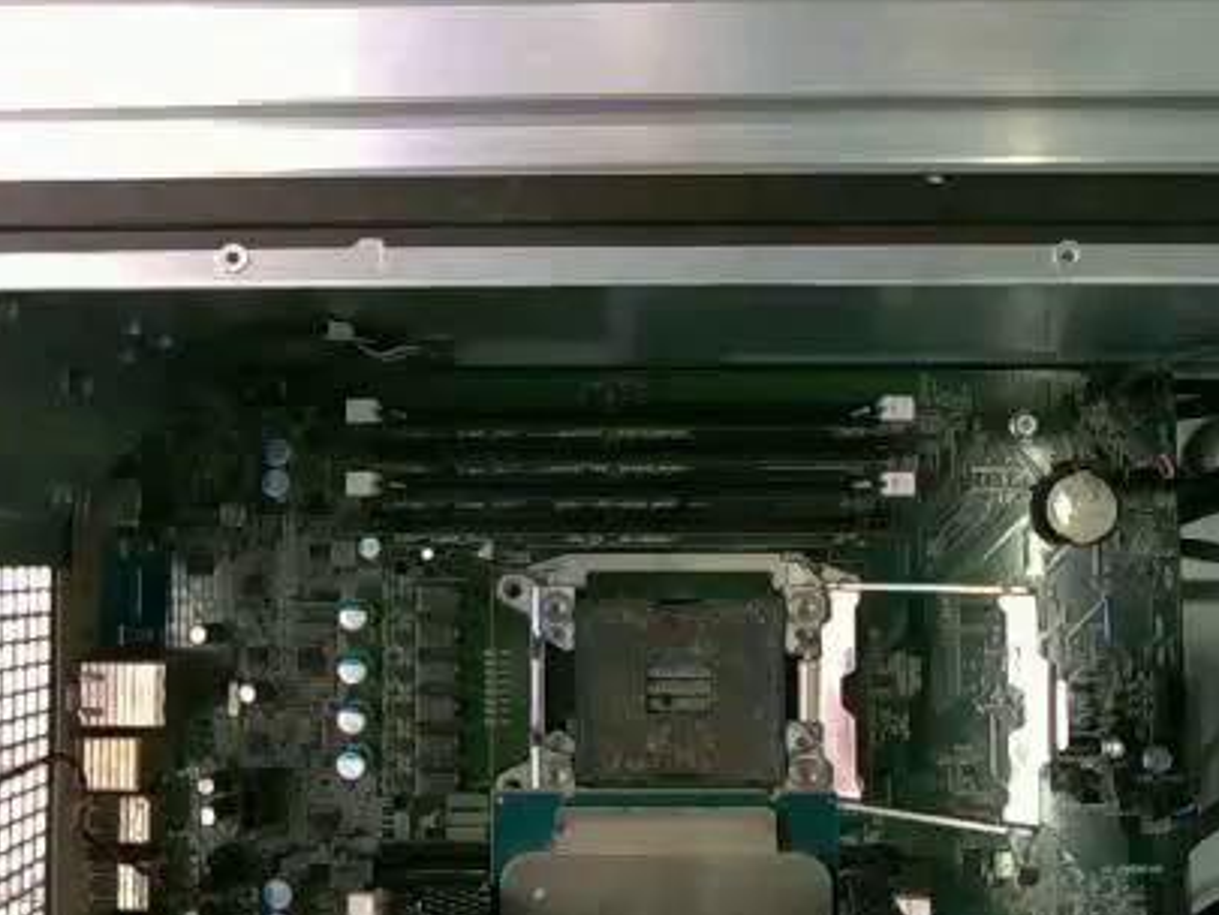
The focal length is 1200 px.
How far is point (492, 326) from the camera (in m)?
0.305
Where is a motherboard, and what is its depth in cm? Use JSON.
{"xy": [320, 663], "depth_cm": 34.0}
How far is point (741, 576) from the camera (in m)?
0.339
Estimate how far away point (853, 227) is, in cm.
19.5
